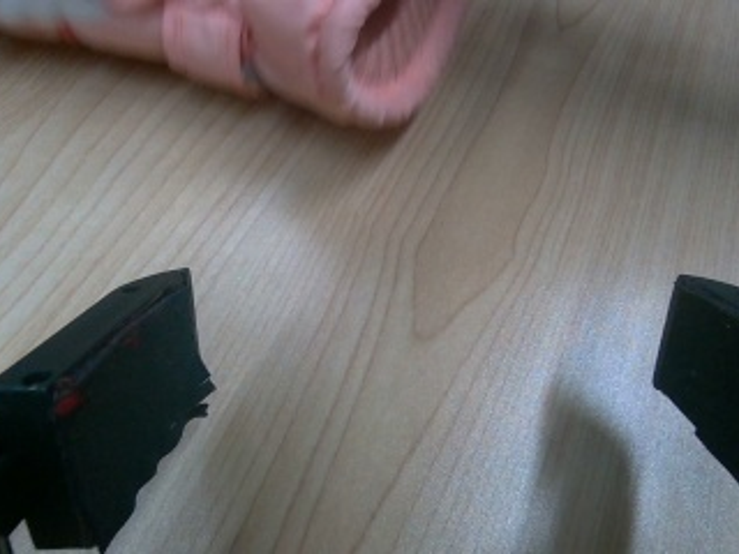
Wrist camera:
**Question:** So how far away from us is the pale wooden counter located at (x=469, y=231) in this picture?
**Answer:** Around 12.8 cm

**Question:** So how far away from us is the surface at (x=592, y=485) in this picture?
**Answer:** Around 9.8 cm

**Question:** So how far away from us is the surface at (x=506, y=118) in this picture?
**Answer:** Around 14.9 cm

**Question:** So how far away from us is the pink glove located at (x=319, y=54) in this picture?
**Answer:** Around 11.8 cm

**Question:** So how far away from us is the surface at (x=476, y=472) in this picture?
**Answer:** Around 9.9 cm

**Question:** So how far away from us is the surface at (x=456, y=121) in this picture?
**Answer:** Around 14.8 cm

